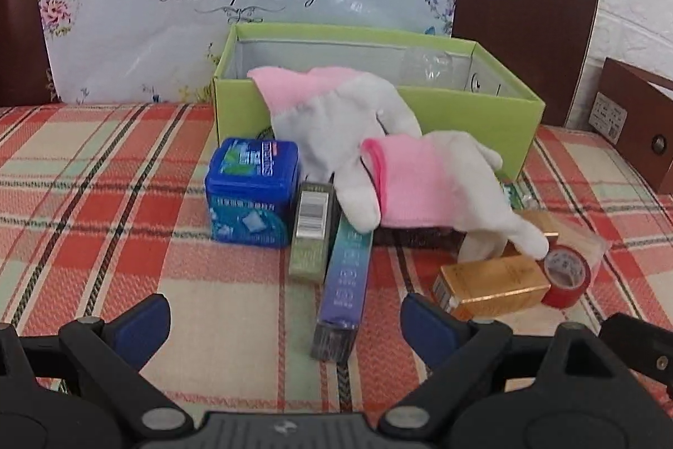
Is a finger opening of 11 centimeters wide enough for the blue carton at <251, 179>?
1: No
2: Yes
2
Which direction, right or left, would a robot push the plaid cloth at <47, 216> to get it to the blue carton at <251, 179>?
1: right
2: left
1
